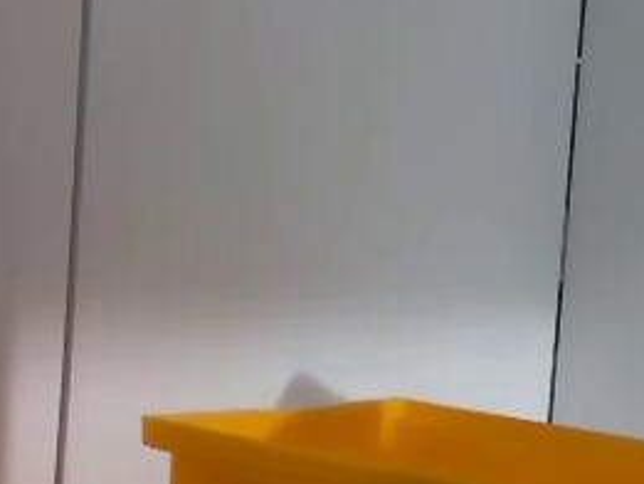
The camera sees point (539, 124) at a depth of 0.866 m.
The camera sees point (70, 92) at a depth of 0.575 m.
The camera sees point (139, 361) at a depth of 0.612 m.
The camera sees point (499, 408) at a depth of 0.856 m.
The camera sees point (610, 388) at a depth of 0.884 m.
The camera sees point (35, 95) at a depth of 0.563 m.
